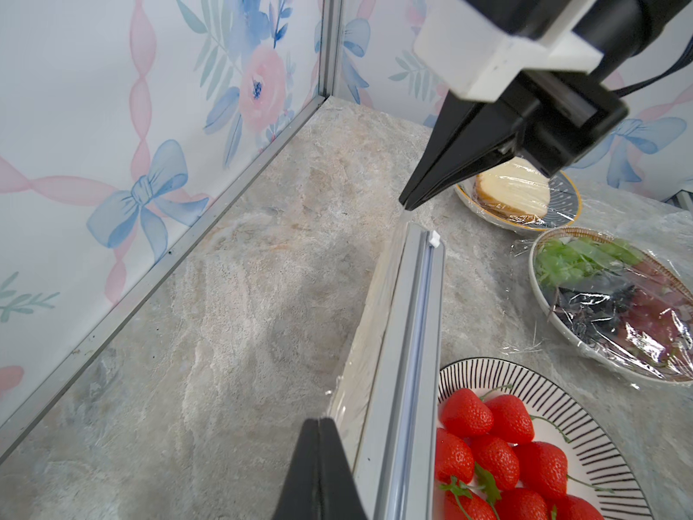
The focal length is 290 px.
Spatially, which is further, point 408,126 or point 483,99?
point 408,126

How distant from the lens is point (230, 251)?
0.379 meters

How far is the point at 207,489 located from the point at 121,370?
14.1cm

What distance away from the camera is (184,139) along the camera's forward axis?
35.3 centimetres

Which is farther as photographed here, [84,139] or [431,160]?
[84,139]

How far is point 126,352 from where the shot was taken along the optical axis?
0.937ft

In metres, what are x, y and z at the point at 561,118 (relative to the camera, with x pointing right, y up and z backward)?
(0.115, 0.072, -0.170)

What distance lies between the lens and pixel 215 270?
359 mm

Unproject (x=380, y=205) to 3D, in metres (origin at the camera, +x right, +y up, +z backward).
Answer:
(0.052, 0.081, -0.477)

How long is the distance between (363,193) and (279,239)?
16.6 cm

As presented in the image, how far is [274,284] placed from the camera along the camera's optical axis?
36.2 centimetres

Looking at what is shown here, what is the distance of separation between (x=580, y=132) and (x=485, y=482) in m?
0.250

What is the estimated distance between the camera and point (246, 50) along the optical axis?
0.410 metres

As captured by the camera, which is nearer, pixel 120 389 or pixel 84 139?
pixel 84 139

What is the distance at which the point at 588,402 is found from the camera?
34.5 cm

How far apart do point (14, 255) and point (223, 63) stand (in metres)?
0.309

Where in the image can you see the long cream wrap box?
(409, 359)

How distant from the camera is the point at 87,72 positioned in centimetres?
23.0
